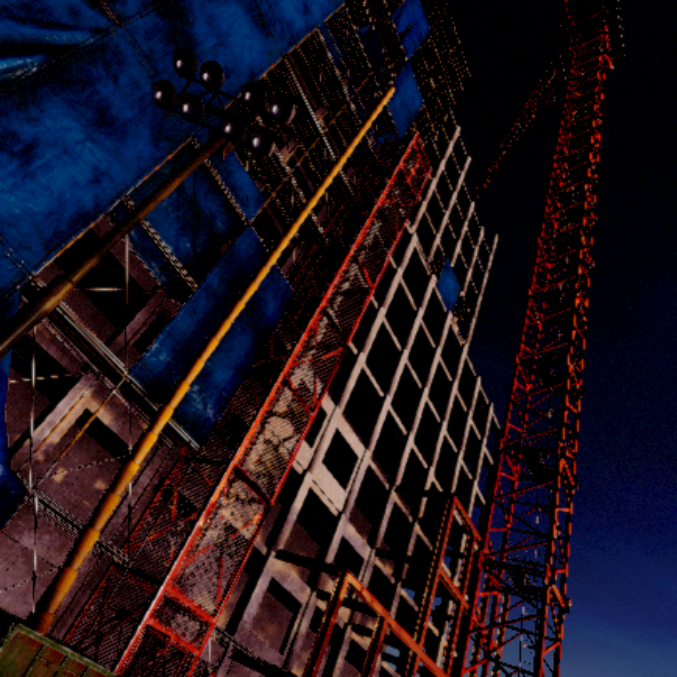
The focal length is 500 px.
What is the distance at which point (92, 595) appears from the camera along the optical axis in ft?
51.3

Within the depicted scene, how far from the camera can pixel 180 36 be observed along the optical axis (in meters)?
17.2

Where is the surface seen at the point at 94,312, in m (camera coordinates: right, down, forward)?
(-10.32, -1.14, 20.33)

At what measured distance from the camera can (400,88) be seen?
41.5m

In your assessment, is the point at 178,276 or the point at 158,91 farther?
the point at 178,276

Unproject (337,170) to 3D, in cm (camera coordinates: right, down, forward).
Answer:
(-9, -850, 2452)

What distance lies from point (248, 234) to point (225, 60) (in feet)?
23.2

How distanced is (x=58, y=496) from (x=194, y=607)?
5366 mm

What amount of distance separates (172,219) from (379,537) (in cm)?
2226

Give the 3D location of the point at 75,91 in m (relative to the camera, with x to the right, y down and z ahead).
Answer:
(-7.87, -7.41, 13.89)

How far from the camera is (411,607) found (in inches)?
1349

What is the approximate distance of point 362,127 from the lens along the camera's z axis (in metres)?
27.0

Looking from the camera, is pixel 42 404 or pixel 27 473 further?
pixel 42 404

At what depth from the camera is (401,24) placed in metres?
42.4

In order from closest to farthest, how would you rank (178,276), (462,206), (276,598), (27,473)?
(27,473) < (178,276) < (276,598) < (462,206)

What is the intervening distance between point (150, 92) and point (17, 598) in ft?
60.3

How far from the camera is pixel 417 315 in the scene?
36.5 meters

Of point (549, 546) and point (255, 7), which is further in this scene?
point (255, 7)

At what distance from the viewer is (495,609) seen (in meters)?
20.7

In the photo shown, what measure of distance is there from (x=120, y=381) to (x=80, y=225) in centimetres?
482

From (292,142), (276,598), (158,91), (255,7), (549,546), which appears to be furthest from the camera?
(276,598)

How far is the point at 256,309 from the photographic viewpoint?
20.0 meters

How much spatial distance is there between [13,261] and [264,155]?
25.0 feet
